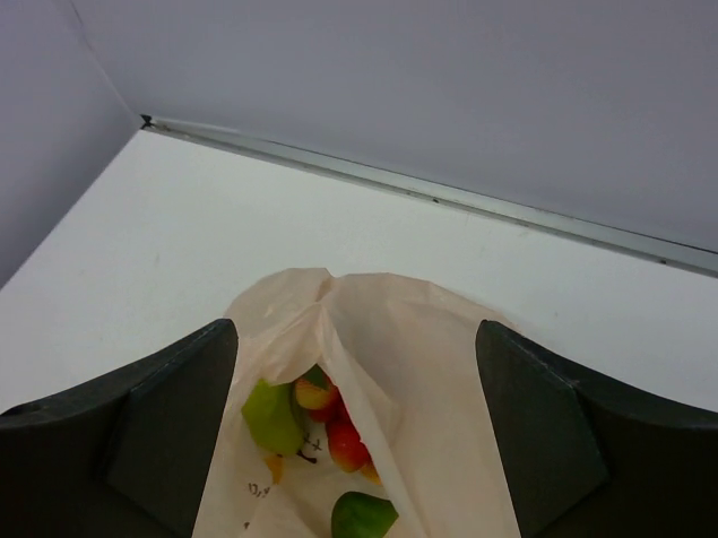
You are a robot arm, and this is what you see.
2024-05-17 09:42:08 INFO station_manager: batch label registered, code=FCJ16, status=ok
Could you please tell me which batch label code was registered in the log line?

FCJ16

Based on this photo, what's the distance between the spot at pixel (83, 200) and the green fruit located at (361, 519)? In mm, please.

591 mm

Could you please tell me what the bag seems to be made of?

Thin, translucent plastic

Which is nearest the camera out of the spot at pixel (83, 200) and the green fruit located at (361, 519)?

the green fruit located at (361, 519)

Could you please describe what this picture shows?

An open, pale plastic bag holding green, red and yellow-orange fruit-like items sits on a white surface between two black gripper fingers, with a plain grey wall behind.

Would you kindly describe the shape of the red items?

Rounded

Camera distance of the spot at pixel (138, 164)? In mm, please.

666 mm

